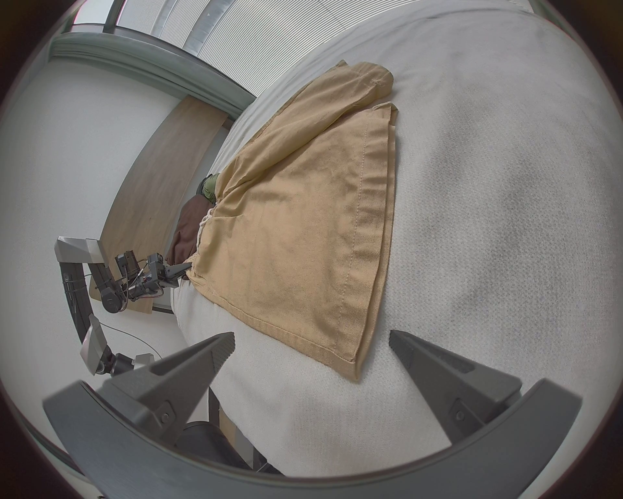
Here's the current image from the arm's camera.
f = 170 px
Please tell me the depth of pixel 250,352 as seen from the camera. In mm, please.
Around 168 mm
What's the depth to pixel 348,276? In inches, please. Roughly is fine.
Around 4 in
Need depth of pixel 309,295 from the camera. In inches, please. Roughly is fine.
Around 5 in
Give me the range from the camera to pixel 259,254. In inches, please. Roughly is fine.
Around 8 in
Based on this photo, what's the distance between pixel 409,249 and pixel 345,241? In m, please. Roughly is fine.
Around 0.05 m
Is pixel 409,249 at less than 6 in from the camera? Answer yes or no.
Yes
